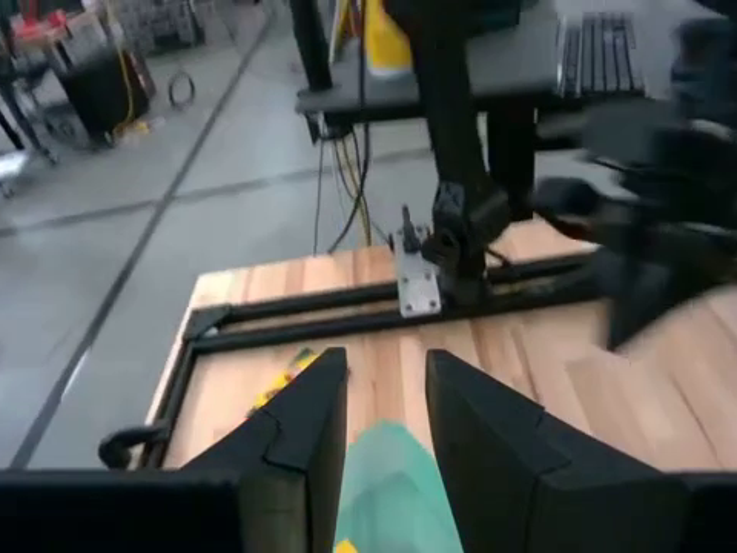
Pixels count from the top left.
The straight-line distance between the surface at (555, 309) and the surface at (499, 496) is 57.9 centimetres.
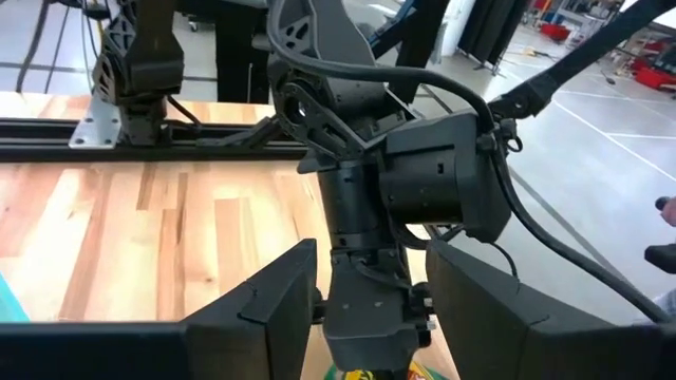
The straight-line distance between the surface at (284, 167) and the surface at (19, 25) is 317.1 centimetres.
